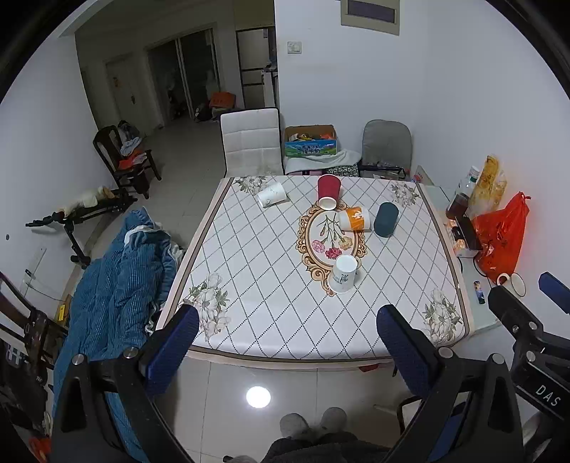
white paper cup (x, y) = (344, 273)
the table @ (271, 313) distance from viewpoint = 21.9 inches.
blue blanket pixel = (118, 285)
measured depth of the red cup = 30.6 inches.
